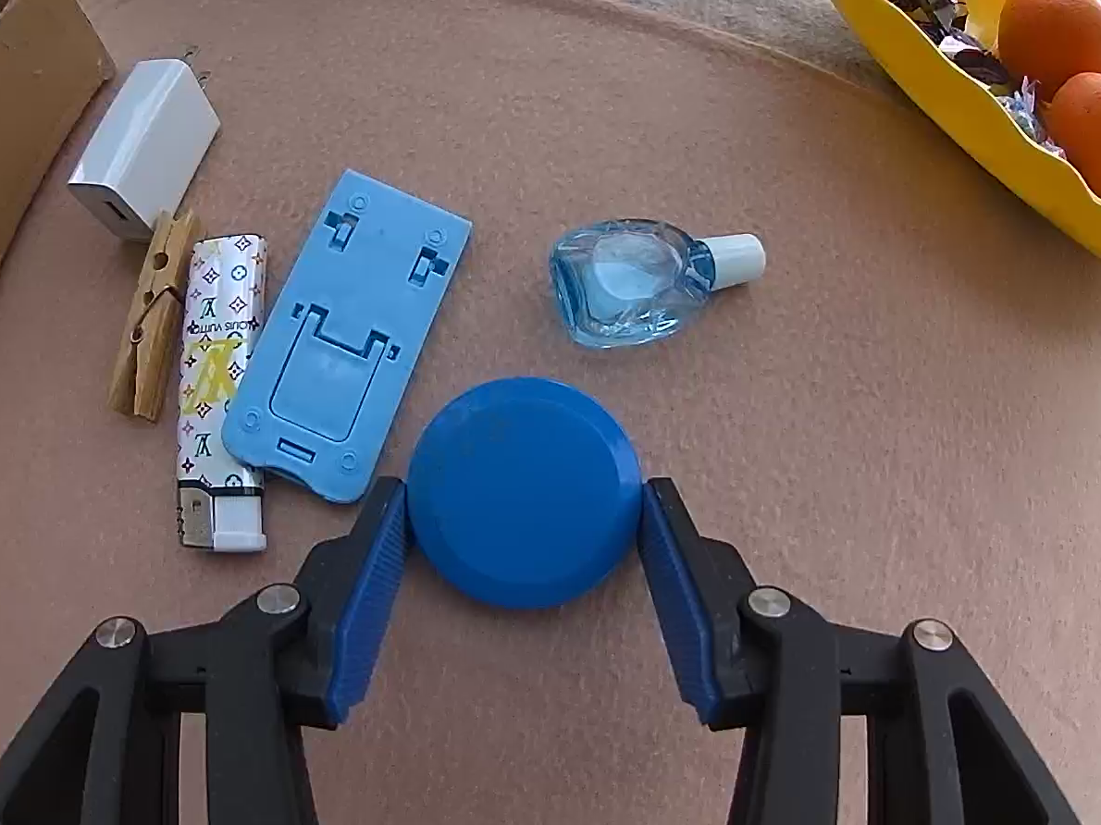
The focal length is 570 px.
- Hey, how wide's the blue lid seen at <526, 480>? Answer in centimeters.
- 4.8cm
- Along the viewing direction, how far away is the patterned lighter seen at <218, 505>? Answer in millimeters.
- 115mm
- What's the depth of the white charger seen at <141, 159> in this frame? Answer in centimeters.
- 12.7cm
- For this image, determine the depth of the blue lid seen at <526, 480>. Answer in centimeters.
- 11.2cm
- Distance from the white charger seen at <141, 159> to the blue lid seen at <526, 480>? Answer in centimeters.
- 13.3cm
